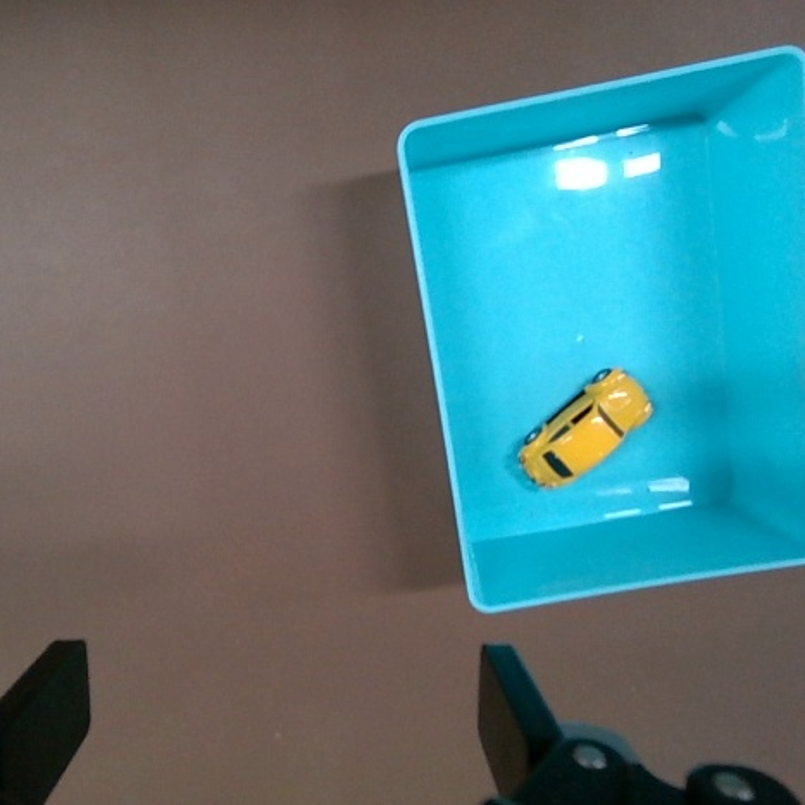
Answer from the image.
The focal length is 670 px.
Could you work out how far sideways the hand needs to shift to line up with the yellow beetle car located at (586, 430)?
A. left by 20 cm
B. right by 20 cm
B. right by 20 cm

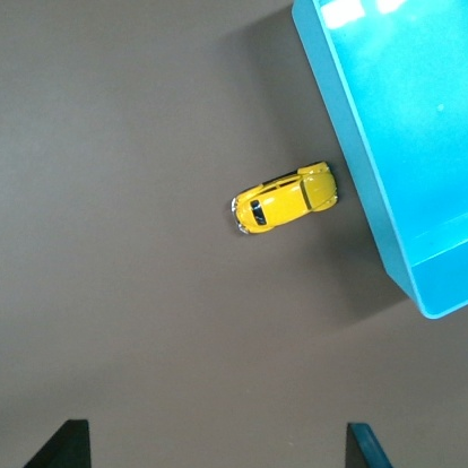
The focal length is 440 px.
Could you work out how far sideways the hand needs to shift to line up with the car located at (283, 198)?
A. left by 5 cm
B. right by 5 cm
B. right by 5 cm

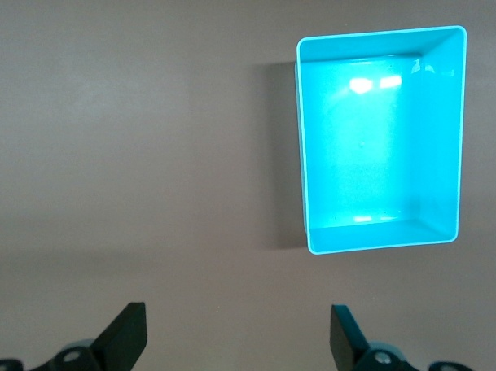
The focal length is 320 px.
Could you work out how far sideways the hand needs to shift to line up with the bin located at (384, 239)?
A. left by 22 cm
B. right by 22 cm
B. right by 22 cm

